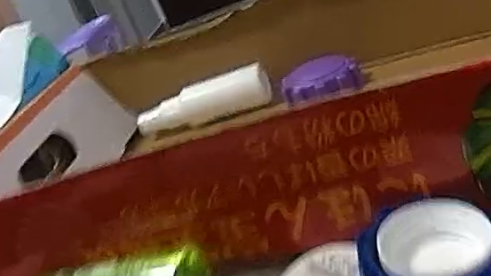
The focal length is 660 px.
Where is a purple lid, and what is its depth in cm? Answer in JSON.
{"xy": [322, 77], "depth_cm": 40.5}
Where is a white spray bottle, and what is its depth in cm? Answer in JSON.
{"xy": [209, 99], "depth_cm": 44.9}
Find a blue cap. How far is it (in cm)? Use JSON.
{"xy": [436, 259], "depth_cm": 21.0}
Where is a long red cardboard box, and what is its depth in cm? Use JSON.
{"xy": [396, 184], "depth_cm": 24.1}
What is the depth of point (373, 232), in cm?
23.3
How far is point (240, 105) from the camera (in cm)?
44.7
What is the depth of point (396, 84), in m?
0.218
